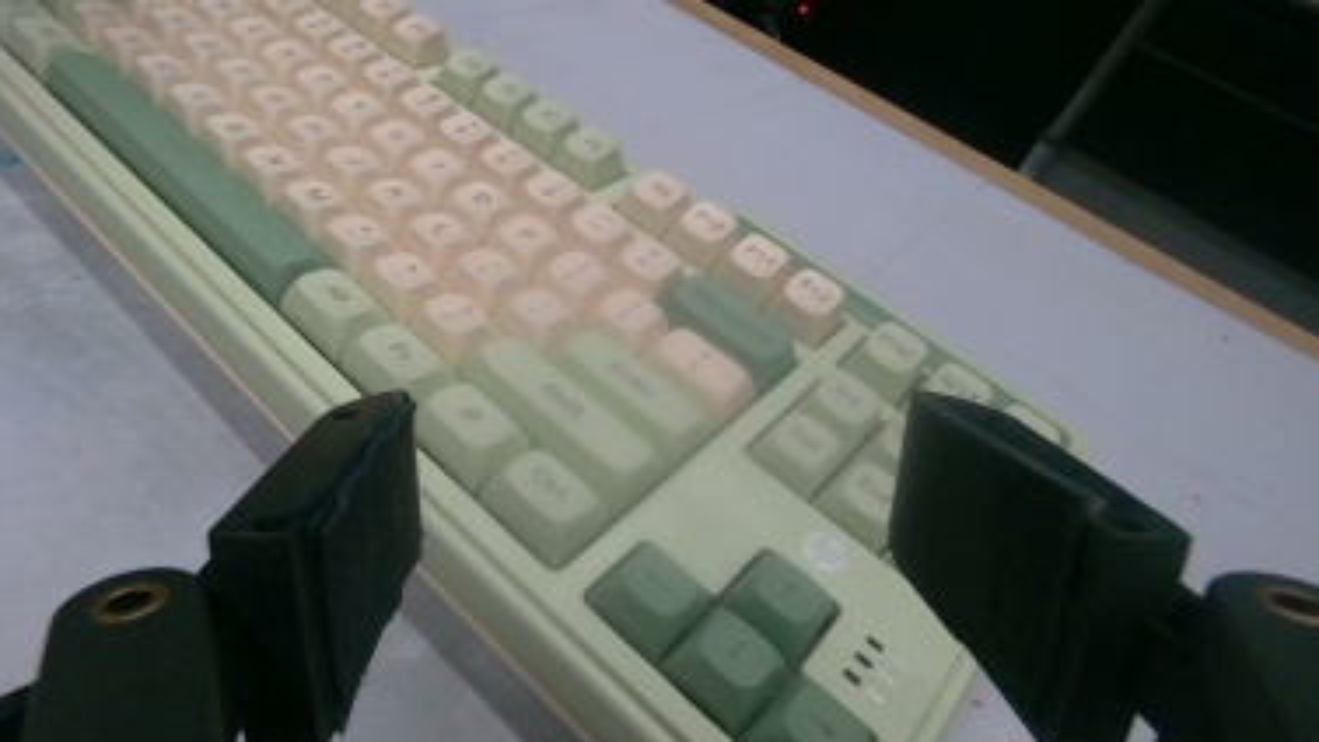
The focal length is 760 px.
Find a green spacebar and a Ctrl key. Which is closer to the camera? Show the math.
Green spacebar: pixel (250, 236), depth ≈ 18.5 cm
Ctrl key: pixel (540, 498), depth ≈ 15.2 cm
Comparison: 15.2 < 18.5
Closer to the camera: Ctrl key
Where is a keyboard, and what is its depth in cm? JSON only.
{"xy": [400, 229], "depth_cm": 20.5}
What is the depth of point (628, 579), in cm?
14.5
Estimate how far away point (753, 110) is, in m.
0.392
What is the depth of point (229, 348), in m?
0.180
